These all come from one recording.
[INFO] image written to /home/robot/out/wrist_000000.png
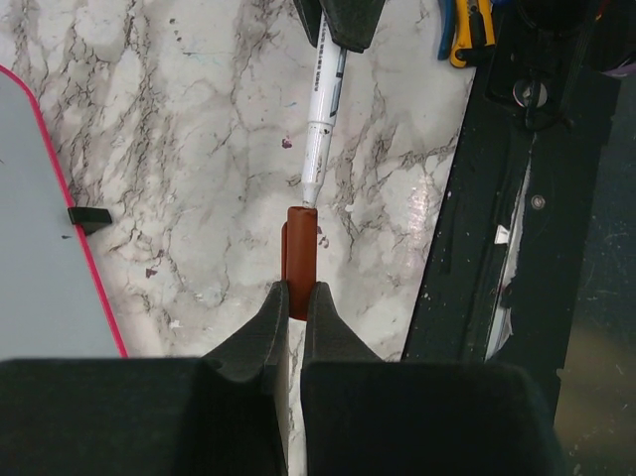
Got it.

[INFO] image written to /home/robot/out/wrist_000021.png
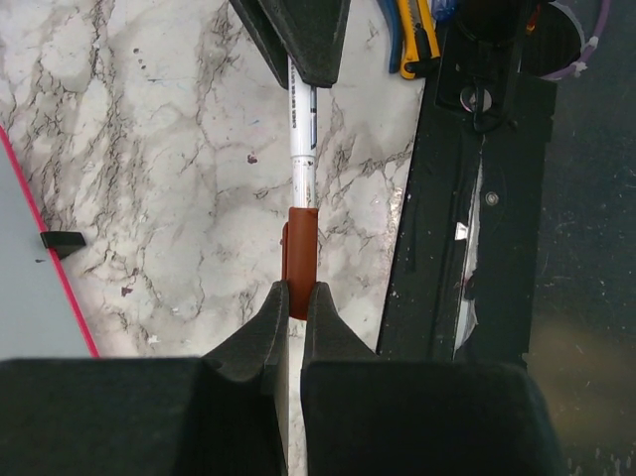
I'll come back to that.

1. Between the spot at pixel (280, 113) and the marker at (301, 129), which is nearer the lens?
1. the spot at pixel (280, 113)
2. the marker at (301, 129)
2. the marker at (301, 129)
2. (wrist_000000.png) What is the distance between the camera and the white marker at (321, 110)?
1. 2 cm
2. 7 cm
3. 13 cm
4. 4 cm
3. 13 cm
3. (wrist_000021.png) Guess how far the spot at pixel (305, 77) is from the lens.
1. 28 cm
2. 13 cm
2. 13 cm
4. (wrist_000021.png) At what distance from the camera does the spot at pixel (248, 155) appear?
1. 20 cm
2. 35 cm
2. 35 cm
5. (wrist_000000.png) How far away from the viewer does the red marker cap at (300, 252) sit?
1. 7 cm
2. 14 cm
2. 14 cm
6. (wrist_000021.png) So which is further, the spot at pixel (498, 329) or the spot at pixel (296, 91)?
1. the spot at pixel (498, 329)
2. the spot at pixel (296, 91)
1. the spot at pixel (498, 329)
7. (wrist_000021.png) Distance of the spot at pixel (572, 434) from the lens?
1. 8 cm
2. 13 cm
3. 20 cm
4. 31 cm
4. 31 cm
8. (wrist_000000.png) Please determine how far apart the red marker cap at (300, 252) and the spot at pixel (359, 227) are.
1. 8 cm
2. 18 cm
2. 18 cm
